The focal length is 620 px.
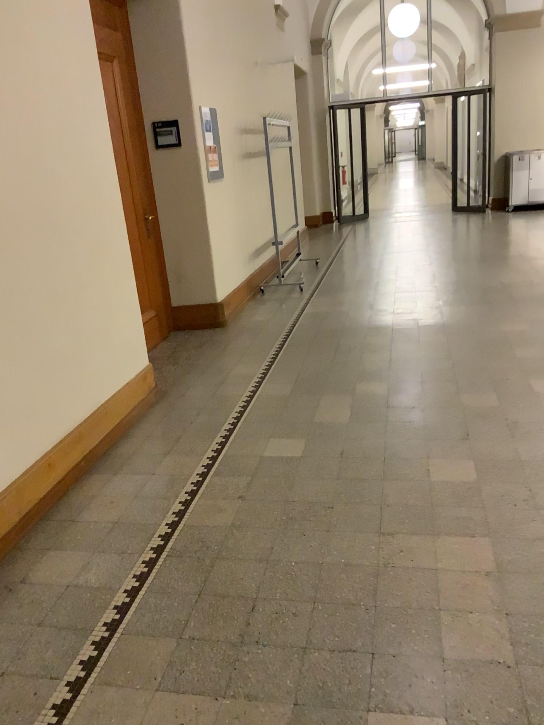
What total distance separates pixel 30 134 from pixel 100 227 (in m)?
0.69

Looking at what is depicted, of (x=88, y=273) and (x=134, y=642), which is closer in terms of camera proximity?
(x=134, y=642)

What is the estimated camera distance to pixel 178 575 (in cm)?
225

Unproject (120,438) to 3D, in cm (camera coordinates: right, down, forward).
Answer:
(-83, 42, 340)

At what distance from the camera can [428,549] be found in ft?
7.36

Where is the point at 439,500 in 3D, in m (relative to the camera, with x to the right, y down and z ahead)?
(0.69, 0.56, 2.54)

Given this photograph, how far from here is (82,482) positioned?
2.96 metres

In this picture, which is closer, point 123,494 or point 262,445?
point 123,494

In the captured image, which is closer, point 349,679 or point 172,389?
point 349,679

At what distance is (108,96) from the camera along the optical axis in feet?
12.0

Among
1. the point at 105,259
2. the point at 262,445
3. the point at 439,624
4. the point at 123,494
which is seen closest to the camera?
the point at 439,624

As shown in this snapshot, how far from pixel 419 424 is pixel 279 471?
816 millimetres

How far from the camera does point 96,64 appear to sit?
3.34 meters

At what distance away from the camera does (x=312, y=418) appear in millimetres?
3427

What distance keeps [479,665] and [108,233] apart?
276 centimetres

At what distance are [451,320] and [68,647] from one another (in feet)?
12.4

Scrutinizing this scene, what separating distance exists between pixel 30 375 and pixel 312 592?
1.53 m

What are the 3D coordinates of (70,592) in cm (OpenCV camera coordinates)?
(-71, 82, 220)

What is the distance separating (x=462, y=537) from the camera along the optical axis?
2.28 meters

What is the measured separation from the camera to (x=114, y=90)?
3873 millimetres

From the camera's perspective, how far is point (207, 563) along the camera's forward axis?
2300 millimetres

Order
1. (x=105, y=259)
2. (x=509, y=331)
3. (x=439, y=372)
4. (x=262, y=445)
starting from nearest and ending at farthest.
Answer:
(x=262, y=445), (x=105, y=259), (x=439, y=372), (x=509, y=331)

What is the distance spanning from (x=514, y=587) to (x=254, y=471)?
129 cm
